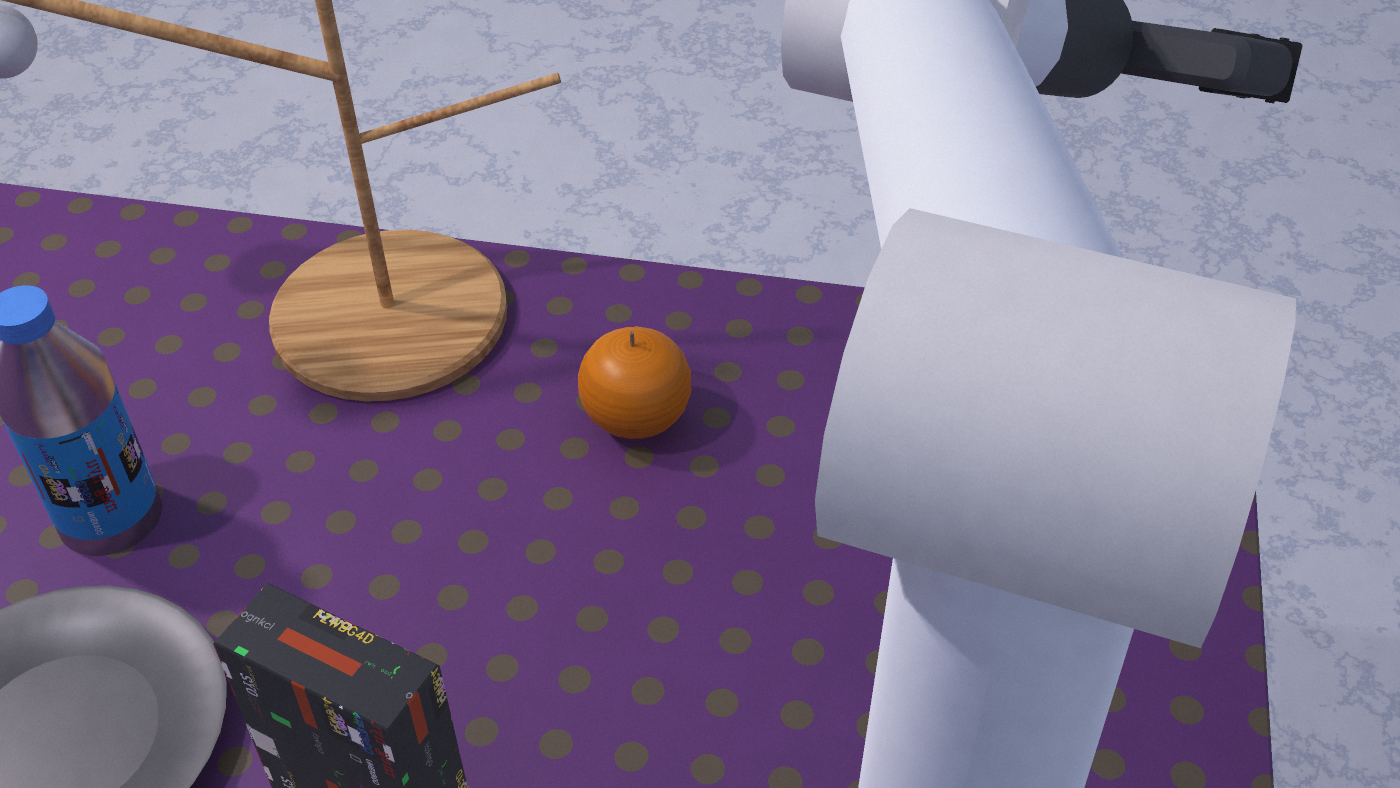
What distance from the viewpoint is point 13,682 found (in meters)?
0.851

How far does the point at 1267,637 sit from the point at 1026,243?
1.408m

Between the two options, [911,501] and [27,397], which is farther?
[27,397]

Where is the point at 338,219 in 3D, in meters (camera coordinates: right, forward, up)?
(-0.476, 2.098, 0.230)

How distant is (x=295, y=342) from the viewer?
1.013m

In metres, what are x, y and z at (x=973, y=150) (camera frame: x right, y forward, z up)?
(0.073, 0.425, 0.065)

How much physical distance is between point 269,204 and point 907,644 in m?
1.869

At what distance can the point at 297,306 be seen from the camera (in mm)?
1036

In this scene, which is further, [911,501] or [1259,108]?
[1259,108]

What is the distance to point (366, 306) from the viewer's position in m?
1.035

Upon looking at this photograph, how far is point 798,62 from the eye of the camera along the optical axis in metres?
0.639

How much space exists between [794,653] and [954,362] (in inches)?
22.00

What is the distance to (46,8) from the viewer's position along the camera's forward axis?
851mm

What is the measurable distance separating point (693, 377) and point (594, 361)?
0.089 meters

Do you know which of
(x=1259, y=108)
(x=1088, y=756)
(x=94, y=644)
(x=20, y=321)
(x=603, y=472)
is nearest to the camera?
(x=1088, y=756)

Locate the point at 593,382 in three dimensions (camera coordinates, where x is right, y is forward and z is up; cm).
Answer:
(-6.2, 93.6, 0.7)

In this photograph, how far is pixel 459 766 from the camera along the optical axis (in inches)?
27.72

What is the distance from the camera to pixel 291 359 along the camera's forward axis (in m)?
1.003

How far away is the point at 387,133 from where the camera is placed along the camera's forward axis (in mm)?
936

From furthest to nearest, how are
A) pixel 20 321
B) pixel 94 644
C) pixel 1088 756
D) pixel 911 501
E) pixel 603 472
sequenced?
pixel 603 472 → pixel 94 644 → pixel 20 321 → pixel 1088 756 → pixel 911 501

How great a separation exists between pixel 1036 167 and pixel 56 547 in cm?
69.7

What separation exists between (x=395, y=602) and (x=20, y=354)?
23.6 cm

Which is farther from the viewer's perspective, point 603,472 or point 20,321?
point 603,472
